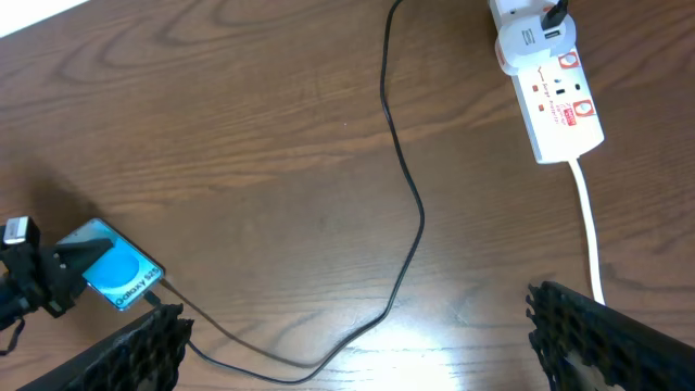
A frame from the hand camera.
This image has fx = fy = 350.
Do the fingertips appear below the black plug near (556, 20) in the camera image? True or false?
True.
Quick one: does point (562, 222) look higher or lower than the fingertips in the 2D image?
Point (562, 222) is higher in the 2D image.
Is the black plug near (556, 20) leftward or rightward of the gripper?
The black plug near (556, 20)? right.
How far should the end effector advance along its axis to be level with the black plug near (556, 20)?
Looks like 309 millimeters.
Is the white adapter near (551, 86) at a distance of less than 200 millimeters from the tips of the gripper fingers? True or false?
false
